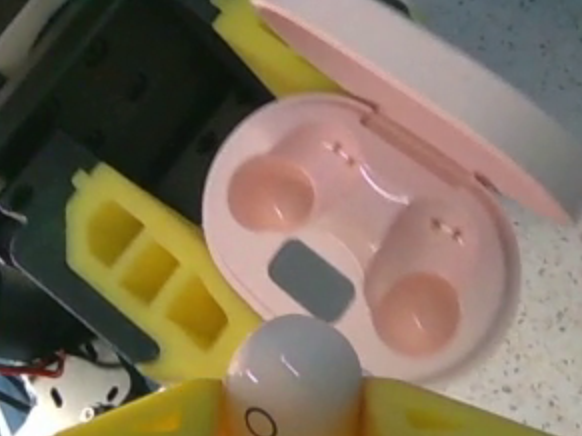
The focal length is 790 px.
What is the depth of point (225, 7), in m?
0.156
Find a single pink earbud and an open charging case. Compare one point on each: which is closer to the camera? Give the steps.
Single pink earbud: at (289, 409), depth ≈ 8.4 cm
Open charging case: at (363, 239), depth ≈ 13.0 cm
Compare the depths: 8.4 < 13.0
Answer: single pink earbud
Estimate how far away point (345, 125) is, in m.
0.139
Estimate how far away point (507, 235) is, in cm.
12.5
